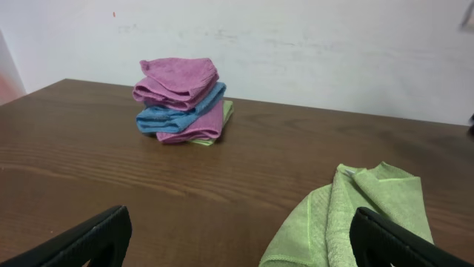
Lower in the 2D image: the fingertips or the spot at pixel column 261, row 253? the spot at pixel column 261, row 253
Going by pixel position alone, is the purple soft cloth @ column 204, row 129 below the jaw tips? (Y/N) N
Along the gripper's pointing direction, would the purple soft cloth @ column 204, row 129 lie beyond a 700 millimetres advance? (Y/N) N
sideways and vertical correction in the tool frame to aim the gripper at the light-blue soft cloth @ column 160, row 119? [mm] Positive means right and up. -132, -84
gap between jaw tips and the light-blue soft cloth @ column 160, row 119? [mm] 341
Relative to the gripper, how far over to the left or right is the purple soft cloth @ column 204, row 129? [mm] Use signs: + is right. -57
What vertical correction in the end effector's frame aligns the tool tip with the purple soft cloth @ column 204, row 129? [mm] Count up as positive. -101
